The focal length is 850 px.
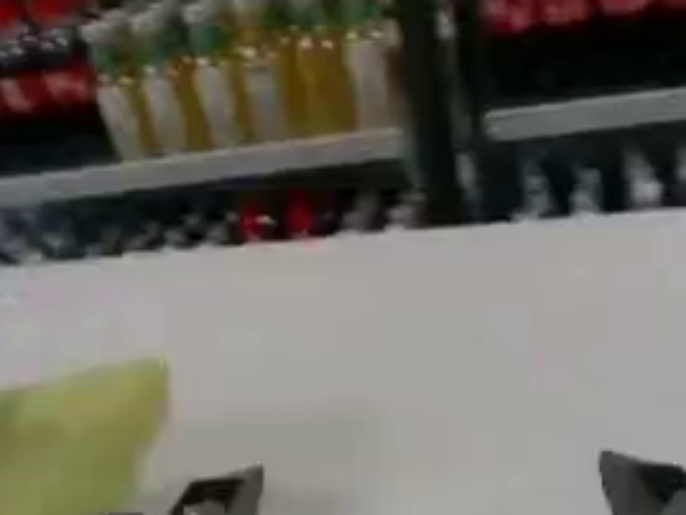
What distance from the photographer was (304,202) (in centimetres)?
127.9

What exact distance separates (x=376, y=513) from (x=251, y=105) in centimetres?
90.1

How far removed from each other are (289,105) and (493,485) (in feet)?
2.890

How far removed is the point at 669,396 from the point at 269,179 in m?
1.024

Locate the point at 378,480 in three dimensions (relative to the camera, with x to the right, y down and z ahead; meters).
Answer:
(0.017, 0.101, 0.378)

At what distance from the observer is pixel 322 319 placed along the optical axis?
20.89 inches

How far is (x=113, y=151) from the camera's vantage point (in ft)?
4.182

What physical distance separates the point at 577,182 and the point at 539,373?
2.820 feet

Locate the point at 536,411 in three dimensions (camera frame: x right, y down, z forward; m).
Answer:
(0.094, 0.074, 0.398)

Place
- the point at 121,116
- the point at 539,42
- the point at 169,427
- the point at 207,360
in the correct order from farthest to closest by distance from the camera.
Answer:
the point at 121,116
the point at 539,42
the point at 207,360
the point at 169,427

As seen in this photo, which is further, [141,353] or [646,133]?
[646,133]

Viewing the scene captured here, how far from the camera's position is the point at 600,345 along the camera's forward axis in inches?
17.24

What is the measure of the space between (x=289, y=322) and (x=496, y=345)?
142mm

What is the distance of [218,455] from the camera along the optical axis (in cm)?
42.4

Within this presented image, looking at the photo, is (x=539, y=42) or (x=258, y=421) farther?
(x=539, y=42)

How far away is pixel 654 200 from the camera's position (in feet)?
3.567

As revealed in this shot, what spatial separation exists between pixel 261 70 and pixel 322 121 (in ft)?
0.342

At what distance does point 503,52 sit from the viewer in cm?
108.2

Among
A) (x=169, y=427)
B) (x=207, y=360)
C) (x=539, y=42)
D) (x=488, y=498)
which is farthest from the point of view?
(x=539, y=42)

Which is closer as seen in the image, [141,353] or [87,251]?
[141,353]

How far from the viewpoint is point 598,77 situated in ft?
3.510

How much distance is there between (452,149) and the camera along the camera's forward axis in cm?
103.3

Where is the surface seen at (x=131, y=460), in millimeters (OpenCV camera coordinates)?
(-107, 104, 436)
